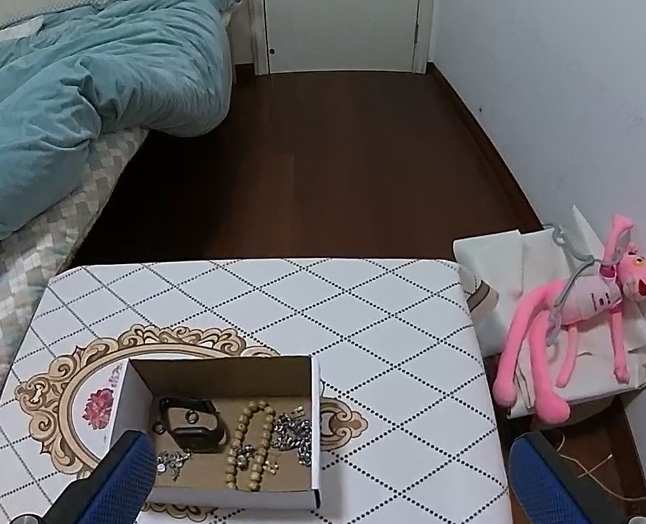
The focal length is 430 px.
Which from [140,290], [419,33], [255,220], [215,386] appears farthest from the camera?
[419,33]

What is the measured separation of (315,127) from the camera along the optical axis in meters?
1.689

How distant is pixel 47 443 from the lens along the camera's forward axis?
0.358 meters

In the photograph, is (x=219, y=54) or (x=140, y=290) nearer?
(x=140, y=290)

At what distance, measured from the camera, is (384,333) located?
458 mm

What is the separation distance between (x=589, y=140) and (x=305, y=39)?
1.631 metres

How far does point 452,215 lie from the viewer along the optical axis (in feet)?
4.258

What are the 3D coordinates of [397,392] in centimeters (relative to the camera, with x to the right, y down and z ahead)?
(7.5, 12.9, 40.6)

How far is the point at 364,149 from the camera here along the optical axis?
1.565 m

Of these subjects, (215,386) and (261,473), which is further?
(215,386)

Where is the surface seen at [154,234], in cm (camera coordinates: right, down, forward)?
(-51.8, -9.3, 124.4)

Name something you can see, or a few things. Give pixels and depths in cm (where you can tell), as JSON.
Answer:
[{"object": "beige bead string", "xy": [249, 443]}, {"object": "pink plush toy", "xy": [584, 307], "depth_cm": 71.3}, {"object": "black wristband", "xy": [190, 422], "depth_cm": 38.0}, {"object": "silver chain", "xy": [297, 436]}, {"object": "white cardboard box", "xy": [121, 404], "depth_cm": 33.0}]

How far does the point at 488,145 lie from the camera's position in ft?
4.847

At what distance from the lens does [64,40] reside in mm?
1271

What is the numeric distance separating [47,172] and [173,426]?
1.487ft

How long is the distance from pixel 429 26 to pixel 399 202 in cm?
127.1

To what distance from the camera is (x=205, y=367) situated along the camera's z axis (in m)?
0.366

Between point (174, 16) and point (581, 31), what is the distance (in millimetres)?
1229
